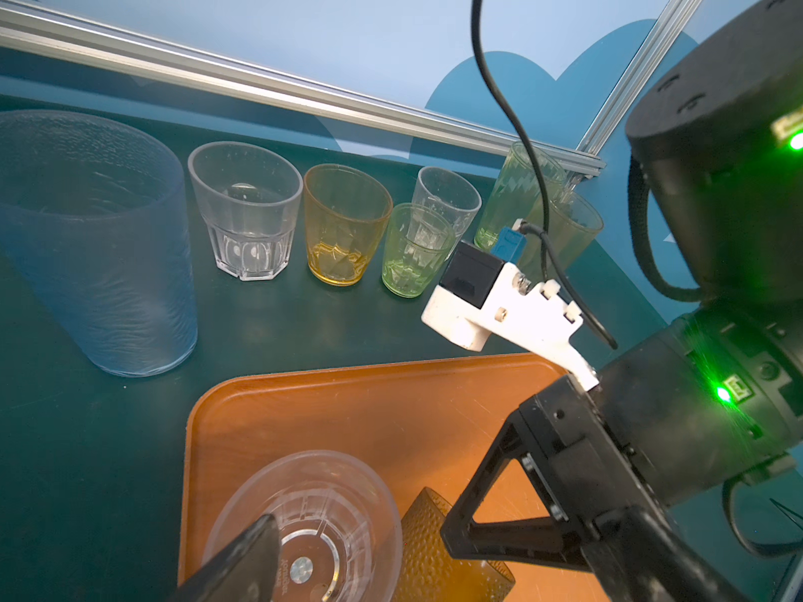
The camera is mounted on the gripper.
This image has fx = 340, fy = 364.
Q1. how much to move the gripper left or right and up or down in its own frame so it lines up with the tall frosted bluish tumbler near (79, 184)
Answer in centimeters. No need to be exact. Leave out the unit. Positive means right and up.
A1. [-21, 7]

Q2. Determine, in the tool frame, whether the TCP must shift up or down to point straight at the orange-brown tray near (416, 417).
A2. down

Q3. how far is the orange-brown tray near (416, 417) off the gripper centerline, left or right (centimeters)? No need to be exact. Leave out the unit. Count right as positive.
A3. -3

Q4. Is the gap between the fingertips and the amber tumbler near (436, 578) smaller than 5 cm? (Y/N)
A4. N

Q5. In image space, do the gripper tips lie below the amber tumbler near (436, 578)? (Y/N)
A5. N

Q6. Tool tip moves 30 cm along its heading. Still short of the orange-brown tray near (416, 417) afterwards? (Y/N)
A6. N

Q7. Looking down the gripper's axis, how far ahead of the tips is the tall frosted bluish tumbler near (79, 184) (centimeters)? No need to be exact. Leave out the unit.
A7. 15

